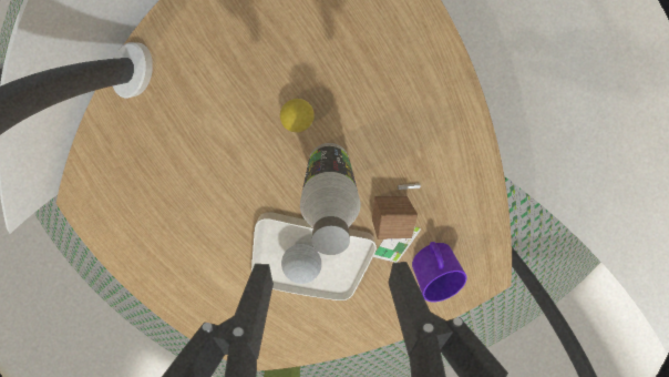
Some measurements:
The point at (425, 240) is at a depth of 40.4 centimeters.
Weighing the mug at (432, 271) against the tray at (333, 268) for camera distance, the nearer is the mug.
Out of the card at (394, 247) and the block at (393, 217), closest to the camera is the block.
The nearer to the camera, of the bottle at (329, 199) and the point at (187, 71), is the bottle at (329, 199).
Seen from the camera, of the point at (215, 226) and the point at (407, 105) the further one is the point at (215, 226).
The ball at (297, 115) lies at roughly 25.9 centimeters from the camera.
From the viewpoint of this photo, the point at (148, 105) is 27.4 centimeters away.
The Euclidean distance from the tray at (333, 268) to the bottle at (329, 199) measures 26.5 centimeters.
